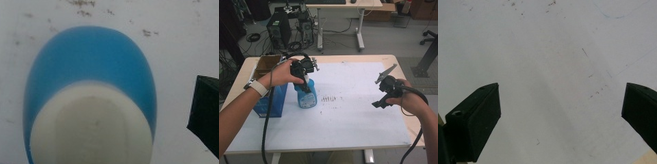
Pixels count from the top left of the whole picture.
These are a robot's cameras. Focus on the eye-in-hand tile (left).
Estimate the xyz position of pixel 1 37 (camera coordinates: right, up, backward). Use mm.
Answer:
(-116, 48, -229)

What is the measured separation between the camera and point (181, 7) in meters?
0.247

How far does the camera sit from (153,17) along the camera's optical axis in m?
0.245

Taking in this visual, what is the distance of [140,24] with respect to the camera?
244 millimetres

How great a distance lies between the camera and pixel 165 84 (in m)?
0.256

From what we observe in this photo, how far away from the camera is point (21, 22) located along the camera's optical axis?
230mm

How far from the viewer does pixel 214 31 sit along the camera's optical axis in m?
0.254

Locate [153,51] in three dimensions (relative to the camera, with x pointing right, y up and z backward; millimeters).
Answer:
(45, 32, -250)

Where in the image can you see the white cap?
[91, 141]

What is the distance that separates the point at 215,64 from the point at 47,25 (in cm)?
18.0

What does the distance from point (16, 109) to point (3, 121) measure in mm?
20

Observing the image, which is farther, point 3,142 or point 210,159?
point 210,159

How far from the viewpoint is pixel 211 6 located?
0.821 feet

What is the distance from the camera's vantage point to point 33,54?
23.6cm

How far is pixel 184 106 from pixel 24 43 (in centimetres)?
18.3

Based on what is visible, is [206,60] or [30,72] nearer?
[30,72]

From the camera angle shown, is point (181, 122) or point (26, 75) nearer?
point (26, 75)

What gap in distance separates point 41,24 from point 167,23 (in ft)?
0.431
